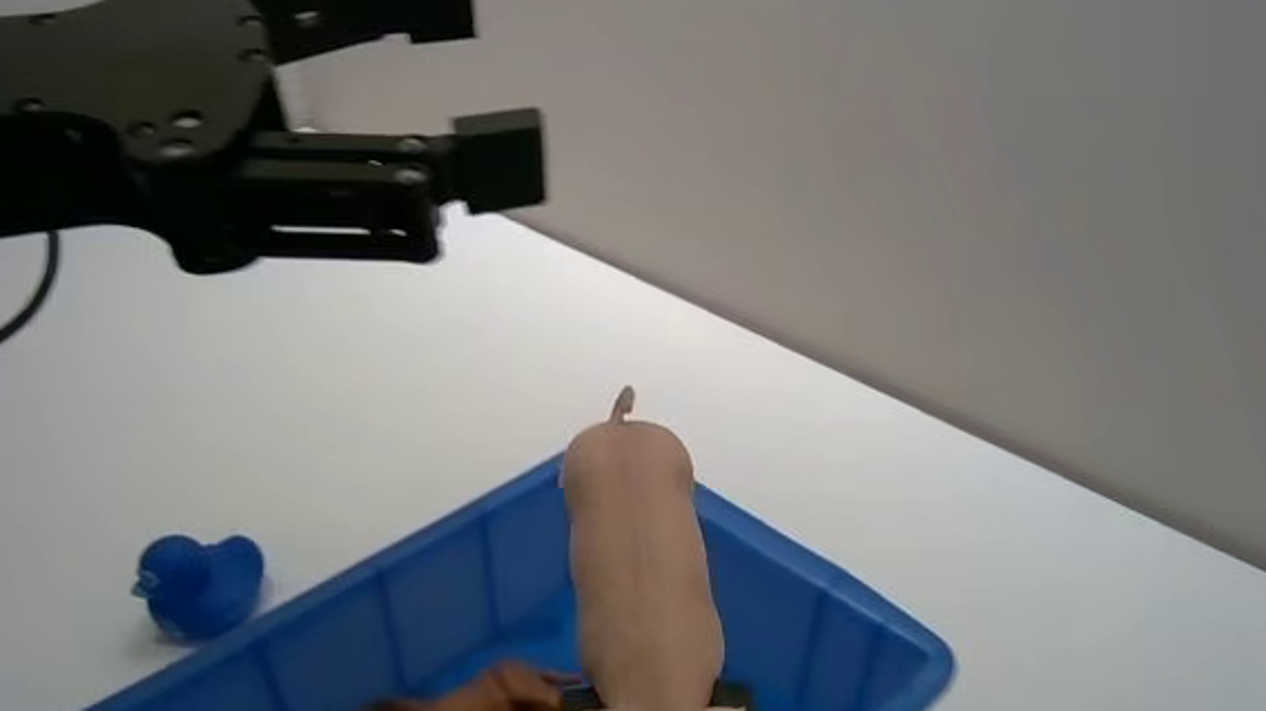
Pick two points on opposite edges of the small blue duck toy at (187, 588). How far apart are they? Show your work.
True span: about 5.1 cm
Edge pixels: (134, 588), (259, 588)
Span in pixels = 259 - 134 = 125 px
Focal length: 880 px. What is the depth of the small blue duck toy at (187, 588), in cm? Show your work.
Distance = focal length * true span / span in pixels = 880 * 5.1 / 125 = 35.9 cm
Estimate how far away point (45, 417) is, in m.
0.51
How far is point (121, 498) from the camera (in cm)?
46.2
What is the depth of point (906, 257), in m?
0.52
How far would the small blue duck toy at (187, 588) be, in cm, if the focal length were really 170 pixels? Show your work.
Distance = focal length * true span / span in pixels = 170 * 5.1 / 125 = 6.9 cm
